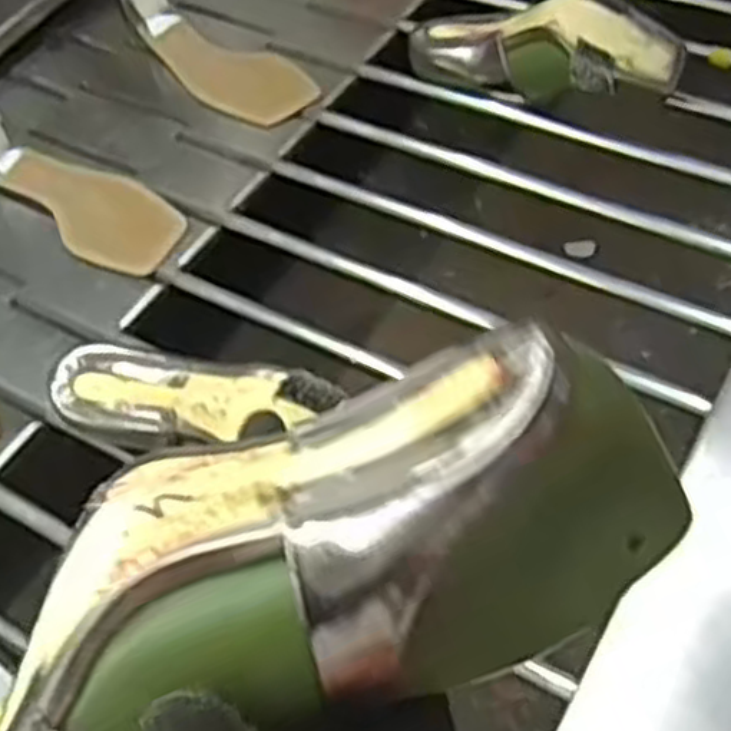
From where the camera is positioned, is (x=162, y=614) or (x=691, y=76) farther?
(x=691, y=76)

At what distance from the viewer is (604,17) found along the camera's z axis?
0.76m

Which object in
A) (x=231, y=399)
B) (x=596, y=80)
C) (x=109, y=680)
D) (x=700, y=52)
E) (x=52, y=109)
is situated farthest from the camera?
(x=52, y=109)

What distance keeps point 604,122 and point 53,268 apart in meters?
0.45

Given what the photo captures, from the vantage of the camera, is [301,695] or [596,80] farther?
[596,80]

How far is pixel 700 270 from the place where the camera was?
0.90m

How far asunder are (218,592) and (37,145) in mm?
675

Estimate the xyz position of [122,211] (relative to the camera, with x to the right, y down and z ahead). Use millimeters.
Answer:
(-187, -120, 826)

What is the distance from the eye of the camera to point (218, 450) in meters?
0.33

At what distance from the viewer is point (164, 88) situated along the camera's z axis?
3.220 feet

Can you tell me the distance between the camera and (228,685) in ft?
0.99

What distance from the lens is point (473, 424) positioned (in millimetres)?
282

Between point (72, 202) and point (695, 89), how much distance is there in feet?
1.67

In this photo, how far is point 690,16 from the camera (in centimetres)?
88.3

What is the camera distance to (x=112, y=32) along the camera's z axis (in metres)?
0.99

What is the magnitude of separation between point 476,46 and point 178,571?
1.946ft

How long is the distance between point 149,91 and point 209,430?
47.2 cm

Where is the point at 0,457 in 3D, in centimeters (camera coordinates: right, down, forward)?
(-23.5, 5.8, 71.2)

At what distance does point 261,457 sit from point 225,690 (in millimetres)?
64

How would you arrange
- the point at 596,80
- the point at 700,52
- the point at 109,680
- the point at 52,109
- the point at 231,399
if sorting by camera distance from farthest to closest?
1. the point at 52,109
2. the point at 700,52
3. the point at 596,80
4. the point at 231,399
5. the point at 109,680

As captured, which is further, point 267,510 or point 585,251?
point 585,251

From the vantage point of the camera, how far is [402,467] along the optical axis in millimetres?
288

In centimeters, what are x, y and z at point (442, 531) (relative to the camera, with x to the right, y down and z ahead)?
(2.1, 4.3, 28.2)
